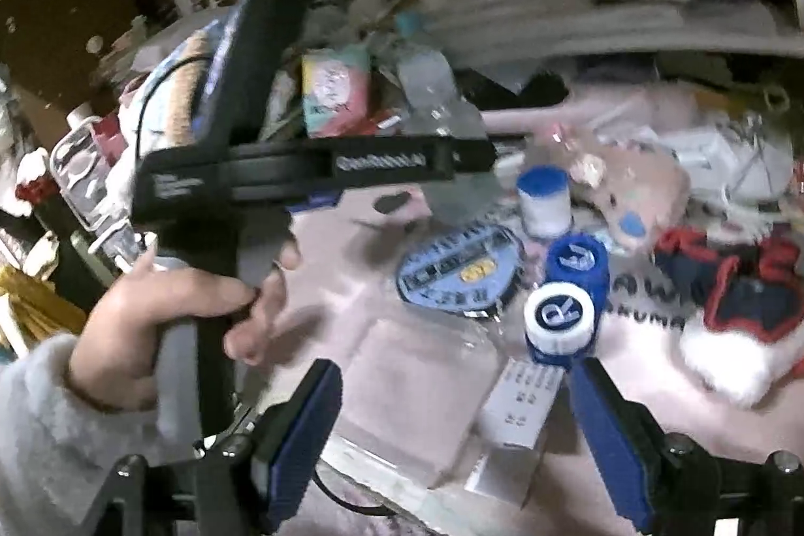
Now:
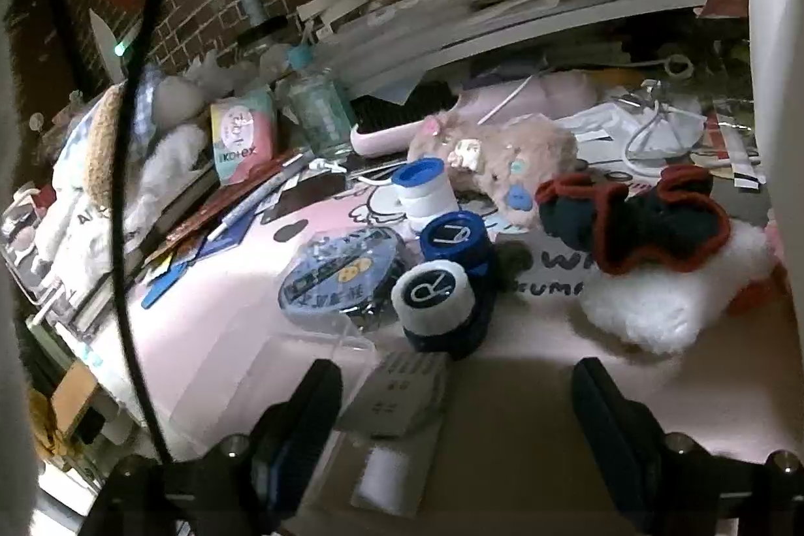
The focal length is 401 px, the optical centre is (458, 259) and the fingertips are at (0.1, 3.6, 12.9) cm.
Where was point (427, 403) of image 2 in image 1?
[547, 416]
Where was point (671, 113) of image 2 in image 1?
[766, 151]
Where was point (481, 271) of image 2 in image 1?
[599, 298]
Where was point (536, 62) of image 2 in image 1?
[647, 69]
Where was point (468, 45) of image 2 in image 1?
[584, 43]
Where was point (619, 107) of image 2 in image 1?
[720, 135]
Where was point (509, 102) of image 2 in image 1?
[620, 111]
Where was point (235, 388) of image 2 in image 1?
[345, 365]
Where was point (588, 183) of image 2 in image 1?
[706, 241]
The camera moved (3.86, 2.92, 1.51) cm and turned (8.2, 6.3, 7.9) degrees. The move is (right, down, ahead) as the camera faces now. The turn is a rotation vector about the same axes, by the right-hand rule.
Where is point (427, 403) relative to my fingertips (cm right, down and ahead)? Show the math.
In image 1: (547, 416)
Lens distortion: too large to triangulate
Depth ≈ 12.4 cm
Right of the camera ≈ -1.0 cm
Down from the camera ≈ 4.7 cm
Offset = (right, down, depth) - fingertips = (-1.0, 4.7, 12.4) - (0.1, 3.6, 12.9) = (-1.1, 1.1, -0.5) cm
Between the fingers? yes
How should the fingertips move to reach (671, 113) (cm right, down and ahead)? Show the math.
In image 1: (766, 151)
Lens distortion: too large to triangulate
Depth ≈ 23.5 cm
Right of the camera ≈ 14.7 cm
Down from the camera ≈ -10.0 cm
Offset = (right, down, depth) - fingertips = (14.7, -10.0, 23.5) - (0.1, 3.6, 12.9) = (14.6, -13.6, 10.6) cm
Between the fingers? no
